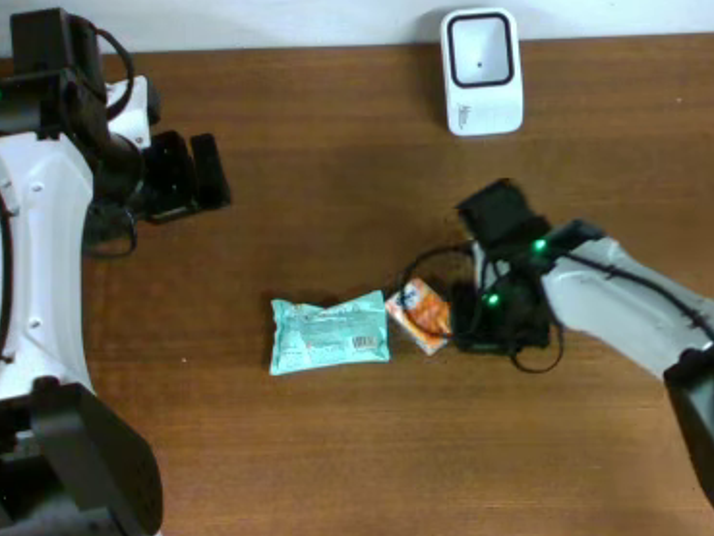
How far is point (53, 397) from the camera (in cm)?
46.2
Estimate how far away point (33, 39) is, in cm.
62.7
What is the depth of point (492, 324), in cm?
83.5
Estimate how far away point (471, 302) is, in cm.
85.6
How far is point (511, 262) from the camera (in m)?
0.71
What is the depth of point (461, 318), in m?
0.85
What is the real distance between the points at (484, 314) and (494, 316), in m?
0.02
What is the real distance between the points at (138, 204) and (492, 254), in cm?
29.9
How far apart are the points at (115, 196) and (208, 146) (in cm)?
10.7
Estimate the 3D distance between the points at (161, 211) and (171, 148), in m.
0.06
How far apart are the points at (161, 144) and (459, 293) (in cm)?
29.9
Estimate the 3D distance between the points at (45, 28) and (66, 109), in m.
0.11
